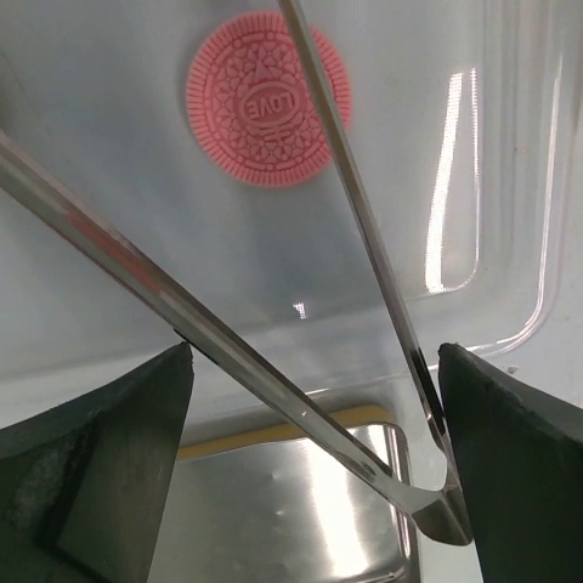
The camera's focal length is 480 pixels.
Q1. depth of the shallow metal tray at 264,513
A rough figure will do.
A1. 20 cm

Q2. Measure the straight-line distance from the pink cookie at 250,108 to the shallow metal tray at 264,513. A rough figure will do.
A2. 16 cm

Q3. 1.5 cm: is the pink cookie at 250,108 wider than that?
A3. yep

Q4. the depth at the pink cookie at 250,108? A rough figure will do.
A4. 13 cm

